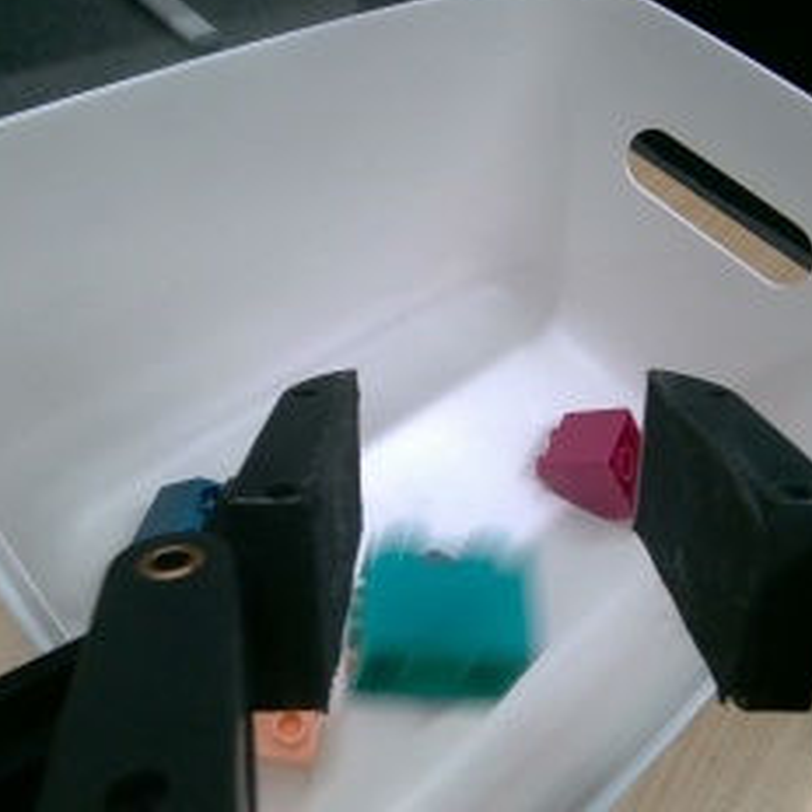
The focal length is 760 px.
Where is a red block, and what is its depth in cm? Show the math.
Position in the image: (589, 460)
Edge pixels: (588, 411), (588, 509)
Apparent size = 509 − 411 = 98 px
Real size ≈ 3.8 cm
Depth = focal length × real size ÷ apparent size = 760 × 3.8 ÷ 98 = 29.5 cm
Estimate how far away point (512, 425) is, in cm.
32.3
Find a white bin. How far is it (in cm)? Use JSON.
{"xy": [341, 197], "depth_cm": 26.6}
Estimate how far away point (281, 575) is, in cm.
7.5
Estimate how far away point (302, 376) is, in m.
0.312
